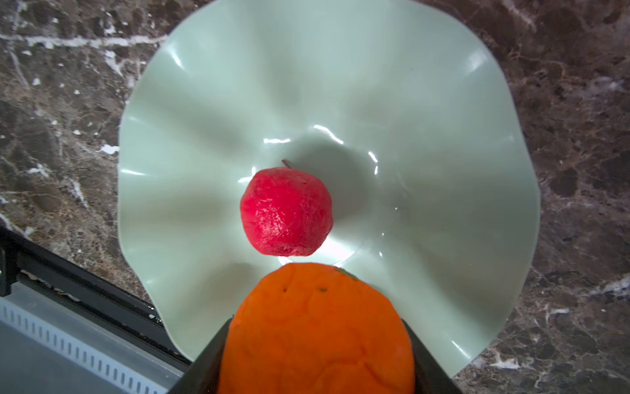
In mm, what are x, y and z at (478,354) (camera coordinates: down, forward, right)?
(77, 119, 90)

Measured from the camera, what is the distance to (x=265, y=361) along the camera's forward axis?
63 millimetres

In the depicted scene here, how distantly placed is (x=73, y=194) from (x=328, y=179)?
0.262 meters

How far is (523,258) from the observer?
0.342 feet

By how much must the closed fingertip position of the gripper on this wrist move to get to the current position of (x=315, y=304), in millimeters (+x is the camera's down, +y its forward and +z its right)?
(-20, -24, 0)

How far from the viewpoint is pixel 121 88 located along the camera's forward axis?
0.191 metres

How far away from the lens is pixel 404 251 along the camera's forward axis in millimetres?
158

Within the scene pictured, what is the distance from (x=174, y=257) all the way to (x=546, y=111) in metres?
0.263

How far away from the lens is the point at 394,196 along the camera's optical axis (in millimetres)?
155

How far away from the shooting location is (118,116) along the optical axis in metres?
0.197

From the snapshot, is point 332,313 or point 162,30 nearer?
point 332,313

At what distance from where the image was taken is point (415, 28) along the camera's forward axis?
9.2 centimetres

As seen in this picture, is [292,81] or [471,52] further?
[292,81]

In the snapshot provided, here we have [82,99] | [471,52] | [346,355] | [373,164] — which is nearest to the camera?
[346,355]

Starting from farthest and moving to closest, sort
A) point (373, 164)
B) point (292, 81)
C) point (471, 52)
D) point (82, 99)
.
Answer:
point (82, 99)
point (373, 164)
point (292, 81)
point (471, 52)

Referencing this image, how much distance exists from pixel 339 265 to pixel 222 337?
0.114m

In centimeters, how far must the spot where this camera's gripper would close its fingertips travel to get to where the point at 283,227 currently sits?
4.9

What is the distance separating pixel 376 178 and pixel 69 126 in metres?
0.286

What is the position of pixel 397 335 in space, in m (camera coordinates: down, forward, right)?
(0.039, 0.069, 0.026)

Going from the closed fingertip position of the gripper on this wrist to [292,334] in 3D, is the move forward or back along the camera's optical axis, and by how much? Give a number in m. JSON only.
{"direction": "back", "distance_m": 0.030}

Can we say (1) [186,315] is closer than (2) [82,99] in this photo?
Yes

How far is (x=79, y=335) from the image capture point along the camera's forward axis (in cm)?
26.2

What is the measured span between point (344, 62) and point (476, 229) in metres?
0.105

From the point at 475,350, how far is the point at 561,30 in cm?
18.2

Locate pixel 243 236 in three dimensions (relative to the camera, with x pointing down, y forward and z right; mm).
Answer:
(27, 184, -57)

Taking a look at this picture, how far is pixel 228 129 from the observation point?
14.3cm

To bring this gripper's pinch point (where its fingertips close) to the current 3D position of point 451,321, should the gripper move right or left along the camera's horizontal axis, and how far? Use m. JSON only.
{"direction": "right", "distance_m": 0.082}
